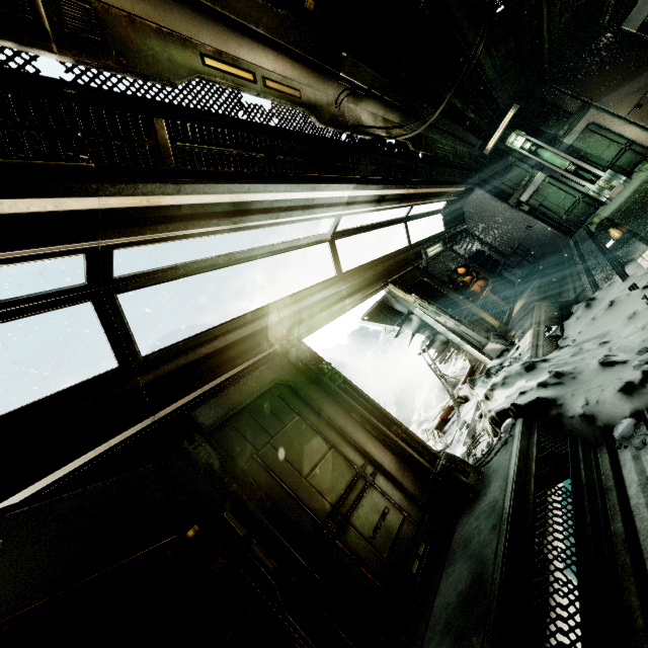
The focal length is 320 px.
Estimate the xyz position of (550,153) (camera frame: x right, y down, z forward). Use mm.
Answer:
(7928, -5977, 11352)

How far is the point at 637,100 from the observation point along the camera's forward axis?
10.1m

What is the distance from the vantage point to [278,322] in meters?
4.30

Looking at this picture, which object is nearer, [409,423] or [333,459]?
[333,459]

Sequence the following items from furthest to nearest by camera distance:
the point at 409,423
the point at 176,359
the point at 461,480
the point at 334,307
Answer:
the point at 409,423, the point at 334,307, the point at 461,480, the point at 176,359

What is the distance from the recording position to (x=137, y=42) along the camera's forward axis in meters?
2.29

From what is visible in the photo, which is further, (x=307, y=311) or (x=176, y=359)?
(x=307, y=311)

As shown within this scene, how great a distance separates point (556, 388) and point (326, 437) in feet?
8.65

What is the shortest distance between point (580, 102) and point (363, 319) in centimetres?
1122

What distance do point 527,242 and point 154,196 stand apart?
14.2 meters

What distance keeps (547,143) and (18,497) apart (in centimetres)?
1544

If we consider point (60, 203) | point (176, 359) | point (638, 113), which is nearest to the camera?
point (60, 203)

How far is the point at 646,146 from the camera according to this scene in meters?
10.4

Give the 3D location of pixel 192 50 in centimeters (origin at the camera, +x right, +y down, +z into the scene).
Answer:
(-107, -223, 264)

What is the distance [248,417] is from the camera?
11.1 feet

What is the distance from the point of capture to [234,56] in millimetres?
2980

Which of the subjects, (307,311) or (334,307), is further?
(334,307)

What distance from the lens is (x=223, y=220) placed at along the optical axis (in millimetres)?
3262

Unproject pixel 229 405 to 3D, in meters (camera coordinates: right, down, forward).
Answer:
(-0.99, 0.85, 3.38)

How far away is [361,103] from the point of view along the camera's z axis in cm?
492

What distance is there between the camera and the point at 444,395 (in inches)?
427

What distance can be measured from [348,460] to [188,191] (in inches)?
120

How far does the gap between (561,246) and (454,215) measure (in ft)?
14.1
